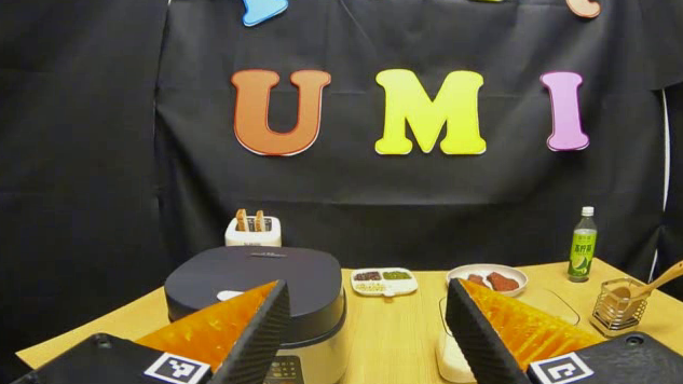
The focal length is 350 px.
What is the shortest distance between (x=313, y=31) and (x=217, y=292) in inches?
38.00

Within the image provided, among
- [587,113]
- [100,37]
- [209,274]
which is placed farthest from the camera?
[587,113]

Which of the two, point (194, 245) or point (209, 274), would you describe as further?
point (194, 245)

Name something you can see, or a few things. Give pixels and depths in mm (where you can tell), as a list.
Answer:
- small divided dish (383, 282): 821 mm
- rice cooker (313, 296): 367 mm
- toaster (255, 230): 783 mm
- green bottle (582, 246): 677 mm
- chopstick holder (620, 309): 407 mm
- wooden spoon (663, 279)

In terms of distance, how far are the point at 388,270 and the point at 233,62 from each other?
87.3cm

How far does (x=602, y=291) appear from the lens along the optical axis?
46.7cm

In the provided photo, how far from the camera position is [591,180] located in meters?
0.939

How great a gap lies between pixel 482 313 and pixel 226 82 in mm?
1105

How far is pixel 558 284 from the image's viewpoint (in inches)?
27.93

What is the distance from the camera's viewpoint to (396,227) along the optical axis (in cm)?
106.0

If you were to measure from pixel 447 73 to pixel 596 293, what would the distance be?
0.852 m

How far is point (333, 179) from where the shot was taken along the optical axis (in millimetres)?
1053

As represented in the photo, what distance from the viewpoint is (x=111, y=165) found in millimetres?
867

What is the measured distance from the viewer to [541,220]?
99.9 cm

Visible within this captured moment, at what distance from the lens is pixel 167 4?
3.101 feet

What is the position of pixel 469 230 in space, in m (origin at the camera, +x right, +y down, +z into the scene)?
(0.403, 0.149, 1.041)

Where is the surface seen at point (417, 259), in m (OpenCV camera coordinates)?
(0.235, 0.252, 1.072)
